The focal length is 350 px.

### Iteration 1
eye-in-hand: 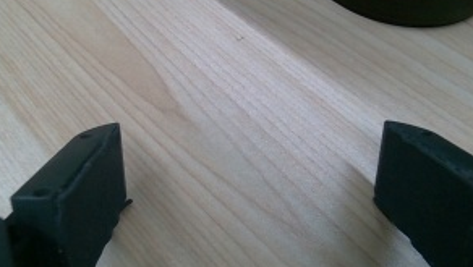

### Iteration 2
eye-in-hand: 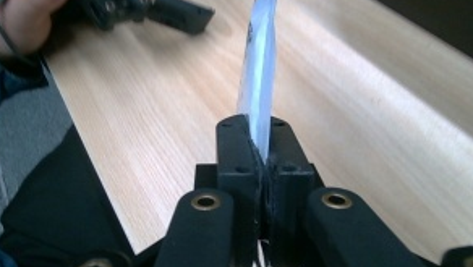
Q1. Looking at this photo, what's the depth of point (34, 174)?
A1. About 0.341 metres.

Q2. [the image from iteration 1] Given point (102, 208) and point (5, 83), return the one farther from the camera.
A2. Point (5, 83).

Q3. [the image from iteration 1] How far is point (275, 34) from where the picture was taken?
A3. About 0.134 metres.

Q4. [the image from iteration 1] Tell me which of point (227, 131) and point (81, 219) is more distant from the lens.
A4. Point (227, 131).

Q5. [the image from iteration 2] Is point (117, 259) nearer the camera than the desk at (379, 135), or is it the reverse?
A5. Point (117, 259).

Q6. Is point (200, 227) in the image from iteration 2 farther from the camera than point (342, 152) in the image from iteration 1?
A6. No.

